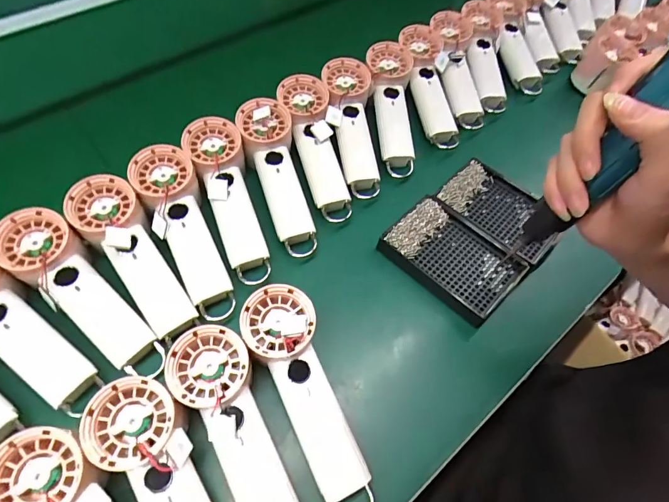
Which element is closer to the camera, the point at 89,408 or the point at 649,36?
the point at 89,408

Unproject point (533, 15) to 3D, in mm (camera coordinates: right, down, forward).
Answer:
(327, -388, 664)

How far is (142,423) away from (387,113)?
17.99 inches

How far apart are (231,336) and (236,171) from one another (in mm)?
198

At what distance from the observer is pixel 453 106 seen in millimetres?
610

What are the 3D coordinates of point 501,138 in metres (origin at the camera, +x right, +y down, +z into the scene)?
(0.245, -0.164, 0.589)

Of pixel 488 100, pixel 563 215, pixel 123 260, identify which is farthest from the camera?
pixel 488 100

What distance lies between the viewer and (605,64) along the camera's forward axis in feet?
1.968

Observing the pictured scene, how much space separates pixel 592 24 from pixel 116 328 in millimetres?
868

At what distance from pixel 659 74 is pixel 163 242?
0.414m

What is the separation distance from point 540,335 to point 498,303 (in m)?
0.053

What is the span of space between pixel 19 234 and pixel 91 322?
109 millimetres

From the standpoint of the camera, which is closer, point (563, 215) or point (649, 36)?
point (563, 215)

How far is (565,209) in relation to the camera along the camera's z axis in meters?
0.280

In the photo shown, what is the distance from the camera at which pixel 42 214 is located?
0.381m

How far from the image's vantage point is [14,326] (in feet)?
1.148

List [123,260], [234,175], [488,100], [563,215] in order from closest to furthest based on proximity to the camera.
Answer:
[563,215] < [123,260] < [234,175] < [488,100]

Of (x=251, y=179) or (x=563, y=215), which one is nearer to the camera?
(x=563, y=215)

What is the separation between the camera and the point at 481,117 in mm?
561

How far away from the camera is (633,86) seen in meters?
0.244

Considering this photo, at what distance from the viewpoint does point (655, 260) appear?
0.293 meters

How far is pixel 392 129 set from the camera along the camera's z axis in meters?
0.583

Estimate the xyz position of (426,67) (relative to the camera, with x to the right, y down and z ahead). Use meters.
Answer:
(0.131, -0.260, 0.572)
